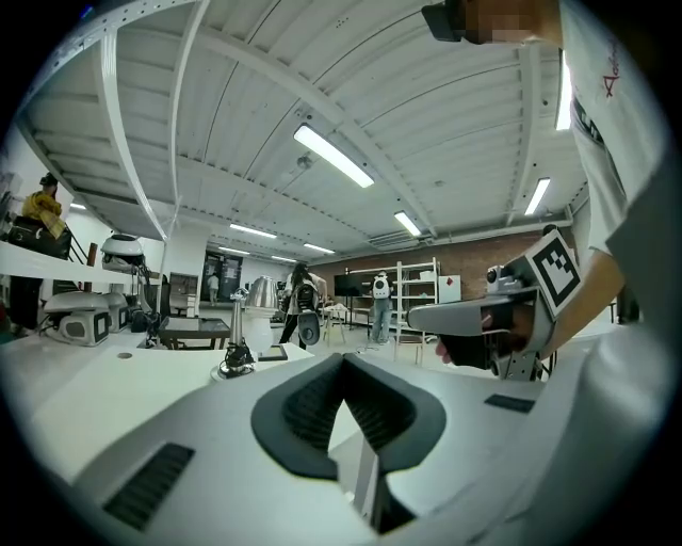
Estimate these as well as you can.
The depth of the metal rack at (x=411, y=298) is 4.29 metres.
The desk lamp at (x=234, y=340) appears at a camera distance of 0.37 metres.
The distance separating pixel (x=467, y=233) and the metal rack at (x=411, y=298) is roughly 2.36 metres.
From where the picture was taken, pixel (x=242, y=235) is about 4.74 metres away.
